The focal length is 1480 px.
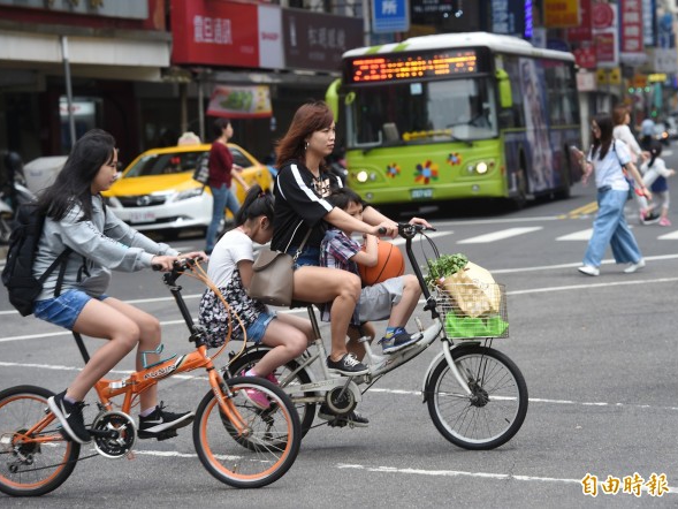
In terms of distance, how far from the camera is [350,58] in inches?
1020

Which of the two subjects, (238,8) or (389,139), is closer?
(389,139)

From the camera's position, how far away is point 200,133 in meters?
33.6

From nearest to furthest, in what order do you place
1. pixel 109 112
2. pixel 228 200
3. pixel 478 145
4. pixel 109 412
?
1. pixel 109 412
2. pixel 228 200
3. pixel 478 145
4. pixel 109 112

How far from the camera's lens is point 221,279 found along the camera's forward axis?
24.3 feet

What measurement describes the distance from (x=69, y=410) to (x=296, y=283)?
1.28 meters

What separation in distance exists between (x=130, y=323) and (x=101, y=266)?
0.33 meters

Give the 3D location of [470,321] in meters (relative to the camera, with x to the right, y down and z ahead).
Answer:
(0.63, 0.33, 7.15)

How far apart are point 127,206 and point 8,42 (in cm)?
506

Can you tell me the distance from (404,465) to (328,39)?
35.6 meters

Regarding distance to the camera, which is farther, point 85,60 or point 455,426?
point 85,60

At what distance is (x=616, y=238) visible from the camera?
15.4 meters

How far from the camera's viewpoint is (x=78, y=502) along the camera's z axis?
6652 millimetres

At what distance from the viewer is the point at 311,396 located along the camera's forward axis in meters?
7.35

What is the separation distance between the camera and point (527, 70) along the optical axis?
2878 cm

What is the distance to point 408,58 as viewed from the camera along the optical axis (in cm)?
2542

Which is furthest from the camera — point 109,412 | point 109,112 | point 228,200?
point 109,112

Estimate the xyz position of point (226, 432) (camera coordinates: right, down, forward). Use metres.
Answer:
(-0.52, 0.82, 6.85)

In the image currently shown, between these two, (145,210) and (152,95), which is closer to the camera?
(145,210)

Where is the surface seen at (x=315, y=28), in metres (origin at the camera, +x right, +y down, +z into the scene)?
(-0.64, -6.24, 40.87)

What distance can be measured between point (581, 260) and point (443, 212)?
12289 millimetres

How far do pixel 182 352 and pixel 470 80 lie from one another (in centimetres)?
1458

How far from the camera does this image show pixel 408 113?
25547 millimetres
